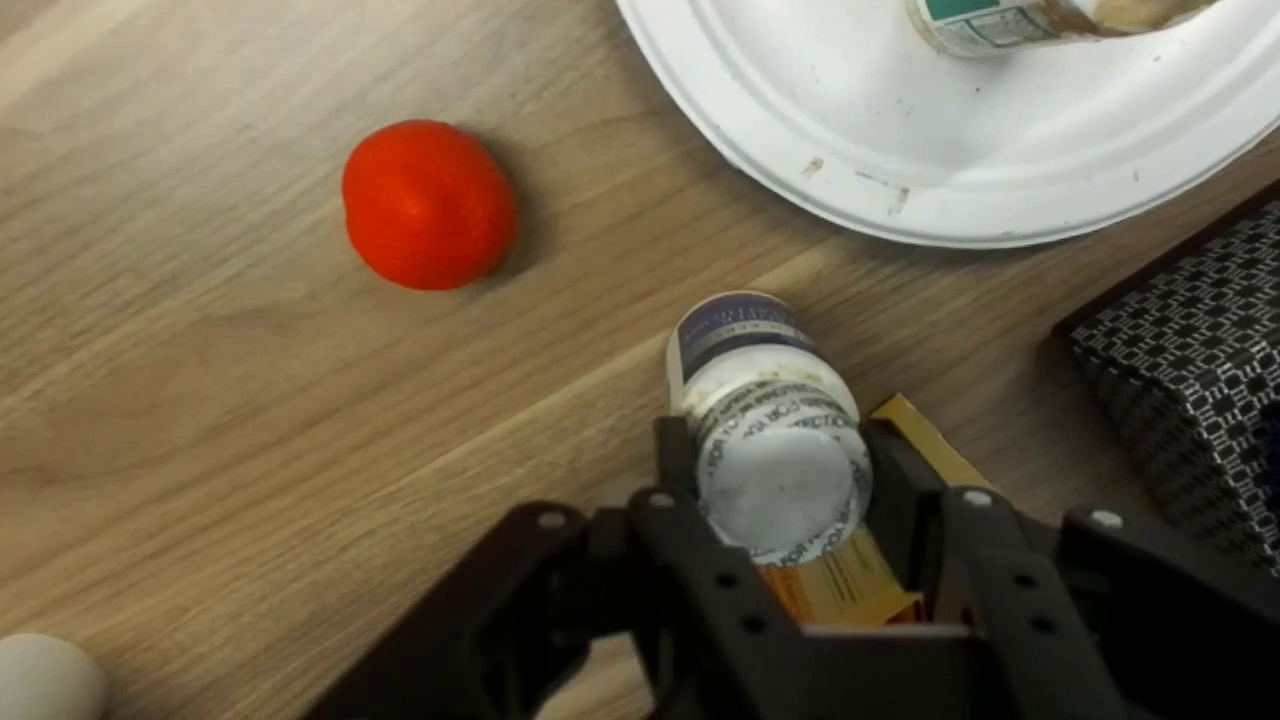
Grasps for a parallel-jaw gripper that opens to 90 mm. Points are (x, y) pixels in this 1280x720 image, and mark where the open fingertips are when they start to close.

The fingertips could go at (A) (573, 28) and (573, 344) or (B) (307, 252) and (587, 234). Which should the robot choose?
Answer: B

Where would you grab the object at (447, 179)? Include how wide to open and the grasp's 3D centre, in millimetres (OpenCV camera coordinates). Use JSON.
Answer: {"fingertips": [[371, 85], [501, 304]], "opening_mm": 66, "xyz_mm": [-56, -45, 200]}

